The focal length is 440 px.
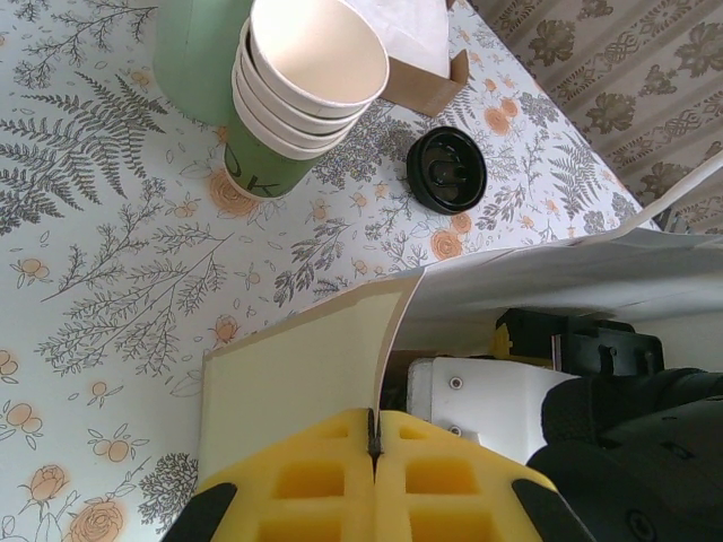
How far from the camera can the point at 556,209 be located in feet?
1.87

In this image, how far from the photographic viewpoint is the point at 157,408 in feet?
0.99

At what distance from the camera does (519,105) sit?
604 mm

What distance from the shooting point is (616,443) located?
3.90 inches

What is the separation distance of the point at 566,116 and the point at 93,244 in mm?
705

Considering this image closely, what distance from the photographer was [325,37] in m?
0.28

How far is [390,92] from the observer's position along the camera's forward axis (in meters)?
0.48

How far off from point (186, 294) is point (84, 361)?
8.0 centimetres

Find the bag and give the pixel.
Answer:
(294, 384)

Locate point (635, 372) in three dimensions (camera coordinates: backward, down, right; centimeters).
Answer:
(-21.8, 5.0, 13.5)

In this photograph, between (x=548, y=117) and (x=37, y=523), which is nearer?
(x=37, y=523)

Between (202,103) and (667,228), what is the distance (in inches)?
27.37

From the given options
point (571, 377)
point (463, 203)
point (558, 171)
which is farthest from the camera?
point (558, 171)

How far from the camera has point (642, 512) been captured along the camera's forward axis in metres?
0.08

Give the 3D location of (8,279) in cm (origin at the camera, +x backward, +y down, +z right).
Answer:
(-28.6, 0.5, -23.4)

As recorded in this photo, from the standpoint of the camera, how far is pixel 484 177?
47.2cm

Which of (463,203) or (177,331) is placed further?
(463,203)

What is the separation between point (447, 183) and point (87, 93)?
334mm
